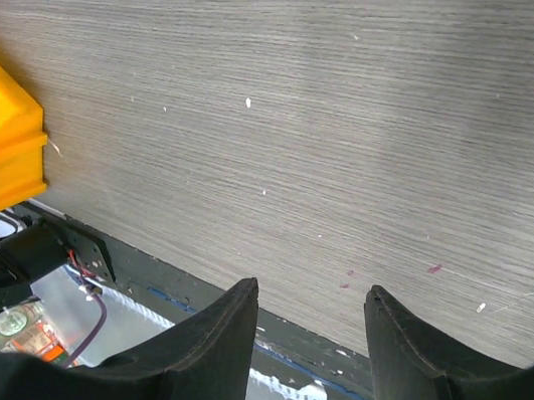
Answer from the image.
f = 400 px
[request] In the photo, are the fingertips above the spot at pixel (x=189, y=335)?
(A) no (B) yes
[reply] (B)
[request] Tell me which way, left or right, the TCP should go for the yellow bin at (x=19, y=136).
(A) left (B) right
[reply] (A)
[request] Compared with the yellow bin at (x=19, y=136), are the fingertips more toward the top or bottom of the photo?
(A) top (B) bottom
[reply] (B)
